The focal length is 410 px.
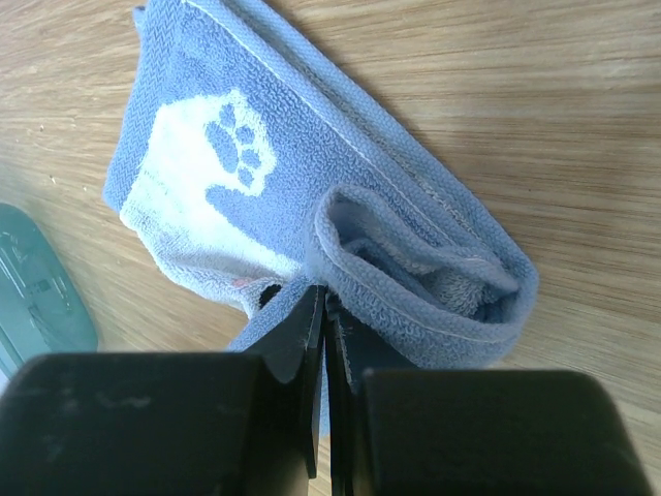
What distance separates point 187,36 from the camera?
0.144 m

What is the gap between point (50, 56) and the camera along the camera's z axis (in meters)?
0.251

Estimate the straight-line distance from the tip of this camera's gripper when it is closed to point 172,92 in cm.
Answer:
10.0

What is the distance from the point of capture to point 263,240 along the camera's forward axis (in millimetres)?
164

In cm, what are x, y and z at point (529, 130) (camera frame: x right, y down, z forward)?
(4.9, -2.9, 10.0)

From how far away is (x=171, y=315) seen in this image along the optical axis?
0.980 feet

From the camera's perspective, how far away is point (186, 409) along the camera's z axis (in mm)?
33

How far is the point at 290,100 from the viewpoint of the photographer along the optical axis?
130mm

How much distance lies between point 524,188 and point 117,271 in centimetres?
32.4

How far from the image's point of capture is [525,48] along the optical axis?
3.67 inches

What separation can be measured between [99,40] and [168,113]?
3.34 inches

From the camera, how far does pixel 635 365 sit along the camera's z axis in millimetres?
106

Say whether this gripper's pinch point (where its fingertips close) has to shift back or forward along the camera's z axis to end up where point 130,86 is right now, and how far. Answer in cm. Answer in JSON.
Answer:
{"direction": "forward", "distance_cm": 5.7}

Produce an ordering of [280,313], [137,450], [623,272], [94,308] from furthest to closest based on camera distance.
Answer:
[94,308] → [280,313] → [623,272] → [137,450]

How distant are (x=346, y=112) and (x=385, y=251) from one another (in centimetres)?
4.5

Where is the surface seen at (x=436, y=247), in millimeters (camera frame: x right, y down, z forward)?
(31, 0, 120)

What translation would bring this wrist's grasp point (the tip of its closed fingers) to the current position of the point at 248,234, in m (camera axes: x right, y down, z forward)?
(-0.032, -0.024, 0.019)

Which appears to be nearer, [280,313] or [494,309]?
[494,309]

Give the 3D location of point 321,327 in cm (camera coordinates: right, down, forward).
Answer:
(-0.3, 2.3, 11.6)

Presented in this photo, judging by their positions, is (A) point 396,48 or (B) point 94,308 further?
(B) point 94,308

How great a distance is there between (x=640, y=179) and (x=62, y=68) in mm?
299

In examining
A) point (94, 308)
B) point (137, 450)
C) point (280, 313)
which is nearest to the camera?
point (137, 450)

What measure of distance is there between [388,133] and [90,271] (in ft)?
1.193

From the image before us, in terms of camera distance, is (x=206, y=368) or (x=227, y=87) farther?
(x=227, y=87)

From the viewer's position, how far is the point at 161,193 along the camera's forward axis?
0.194 meters

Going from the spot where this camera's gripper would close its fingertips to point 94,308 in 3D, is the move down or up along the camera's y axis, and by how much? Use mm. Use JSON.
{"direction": "down", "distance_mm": 47}
